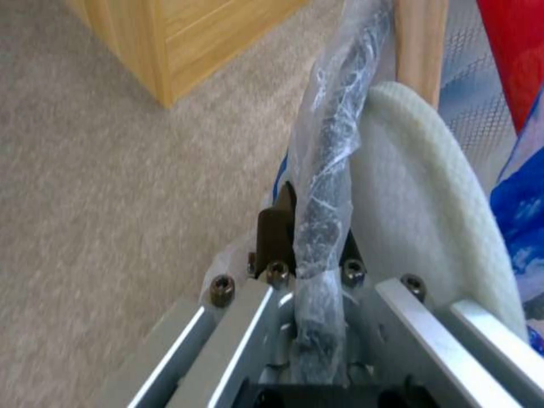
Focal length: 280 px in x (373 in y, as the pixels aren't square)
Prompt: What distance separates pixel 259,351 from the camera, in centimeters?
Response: Pixel 259,351 appears at a camera distance of 8.3 cm.

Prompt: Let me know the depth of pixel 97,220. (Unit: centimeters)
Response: The range from the camera to pixel 97,220 is 36.3 cm.

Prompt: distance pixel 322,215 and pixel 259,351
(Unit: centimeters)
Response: Straight-line distance, pixel 322,215 to pixel 259,351: 4.6 cm.

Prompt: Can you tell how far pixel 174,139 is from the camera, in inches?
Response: Relative to the camera, pixel 174,139 sits at a depth of 17.3 in.

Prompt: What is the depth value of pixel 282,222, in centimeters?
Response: Relative to the camera, pixel 282,222 sits at a depth of 12.7 cm.

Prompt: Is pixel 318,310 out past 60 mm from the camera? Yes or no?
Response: Yes

